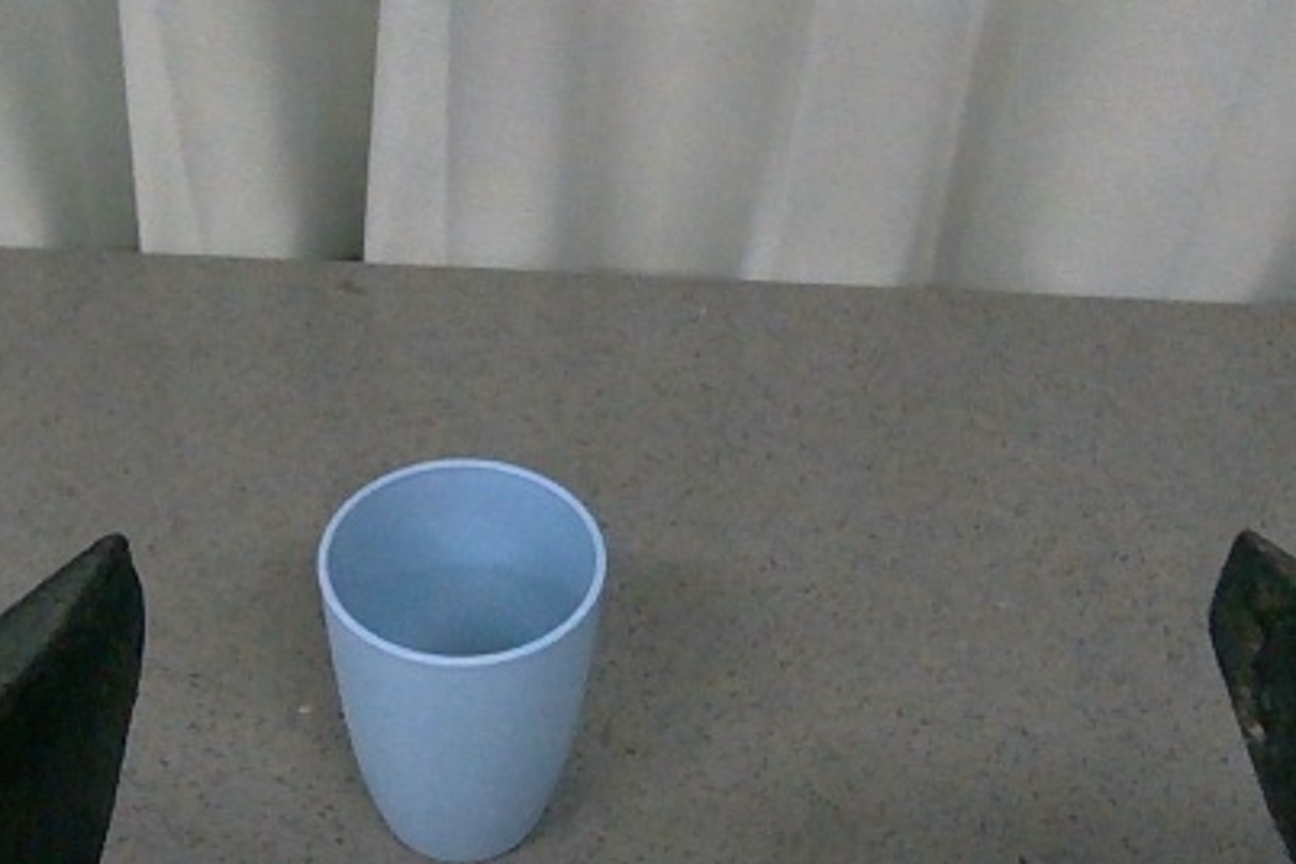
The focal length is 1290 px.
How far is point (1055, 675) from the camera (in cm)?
45.4
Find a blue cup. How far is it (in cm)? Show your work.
Location: (462, 569)
Edges: (461, 462), (461, 859)
Apparent span = 859 − 462 = 397 px
Physical span ≈ 11.6 cm
Distance = focal length × physical span / apparent span = 1290 × 11.6 / 397 = 37.7 cm
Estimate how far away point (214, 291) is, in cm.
68.2
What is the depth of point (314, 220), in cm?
71.1
